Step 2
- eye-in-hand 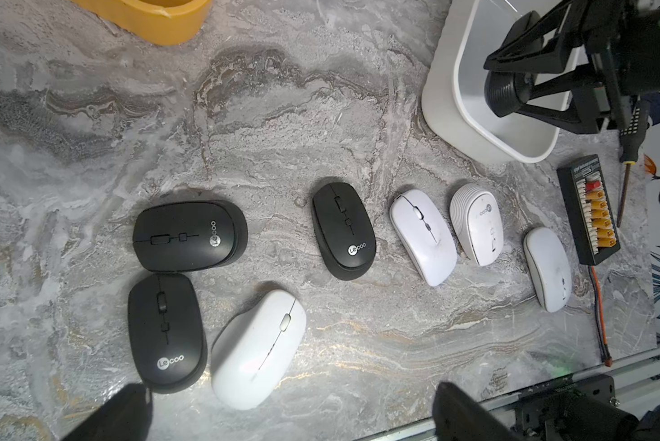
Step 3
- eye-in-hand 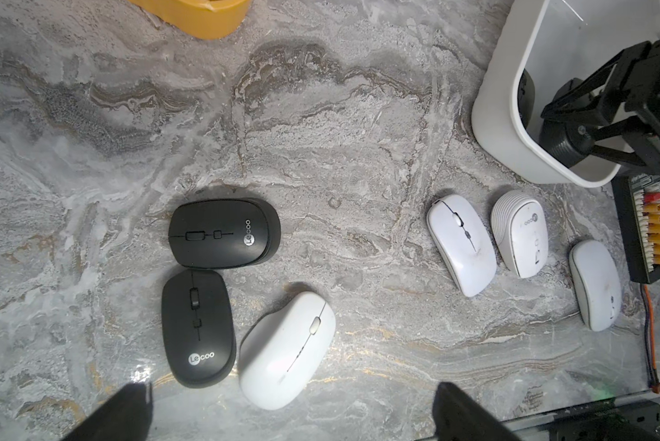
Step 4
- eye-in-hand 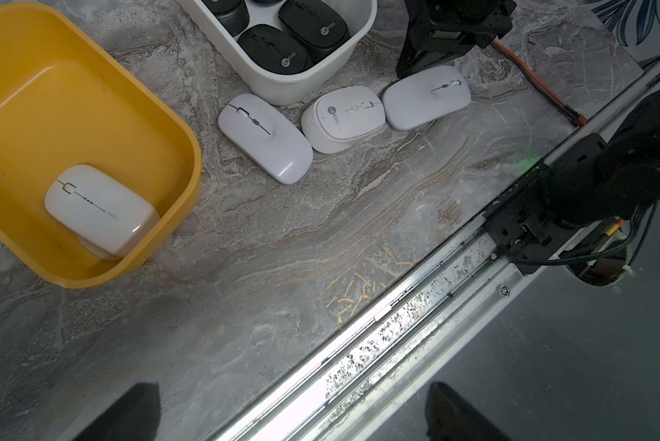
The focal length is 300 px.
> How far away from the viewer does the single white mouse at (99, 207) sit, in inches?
11.0 inches
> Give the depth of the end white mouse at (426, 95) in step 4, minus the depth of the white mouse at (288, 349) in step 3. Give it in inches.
3.5 inches
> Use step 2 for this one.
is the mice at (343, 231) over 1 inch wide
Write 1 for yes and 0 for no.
1
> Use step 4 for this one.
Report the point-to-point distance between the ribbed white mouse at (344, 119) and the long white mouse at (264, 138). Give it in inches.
3.5 inches
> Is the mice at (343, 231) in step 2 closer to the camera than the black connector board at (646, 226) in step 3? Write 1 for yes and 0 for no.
1
